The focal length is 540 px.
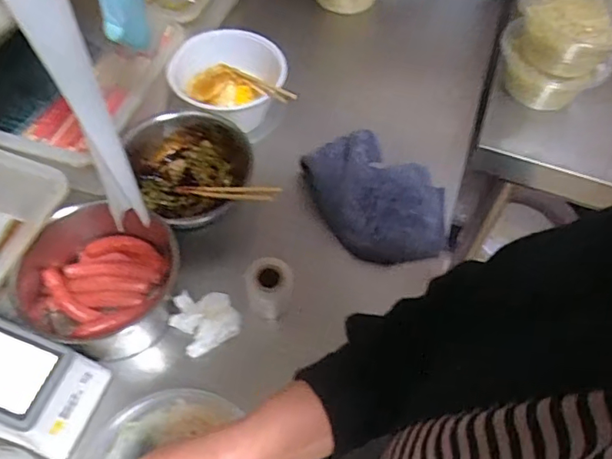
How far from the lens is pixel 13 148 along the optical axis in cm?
65.0

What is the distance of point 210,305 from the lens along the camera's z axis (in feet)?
2.13

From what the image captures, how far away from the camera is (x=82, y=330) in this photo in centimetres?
61.1

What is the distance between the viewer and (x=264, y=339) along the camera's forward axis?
65.4cm

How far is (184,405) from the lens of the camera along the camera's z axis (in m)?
0.53

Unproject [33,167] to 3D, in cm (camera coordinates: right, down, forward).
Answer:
(-32.1, -7.3, 63.3)

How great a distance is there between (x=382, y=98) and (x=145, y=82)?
550 millimetres

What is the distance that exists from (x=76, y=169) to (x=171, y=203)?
13.0cm

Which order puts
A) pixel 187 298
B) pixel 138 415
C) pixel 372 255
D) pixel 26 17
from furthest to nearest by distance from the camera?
1. pixel 372 255
2. pixel 187 298
3. pixel 138 415
4. pixel 26 17

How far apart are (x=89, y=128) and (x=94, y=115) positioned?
1.5 cm

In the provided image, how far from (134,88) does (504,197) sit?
2.207 feet

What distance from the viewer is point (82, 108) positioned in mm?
487

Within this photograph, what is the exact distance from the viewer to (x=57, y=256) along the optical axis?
664 millimetres

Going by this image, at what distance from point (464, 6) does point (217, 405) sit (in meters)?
0.94

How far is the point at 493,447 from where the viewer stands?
0.27m

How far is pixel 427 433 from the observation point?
0.32 metres

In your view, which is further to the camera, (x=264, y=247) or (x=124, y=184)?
(x=264, y=247)

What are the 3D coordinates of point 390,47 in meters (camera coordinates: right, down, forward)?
(0.169, -0.367, 1.084)

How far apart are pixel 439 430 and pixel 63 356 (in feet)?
1.27

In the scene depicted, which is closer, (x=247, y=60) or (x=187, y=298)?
(x=187, y=298)

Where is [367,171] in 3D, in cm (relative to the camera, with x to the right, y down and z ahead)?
(8.6, -8.2, 75.2)

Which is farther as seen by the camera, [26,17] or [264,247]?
[264,247]

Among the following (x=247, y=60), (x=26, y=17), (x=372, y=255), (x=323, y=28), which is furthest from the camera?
(x=323, y=28)
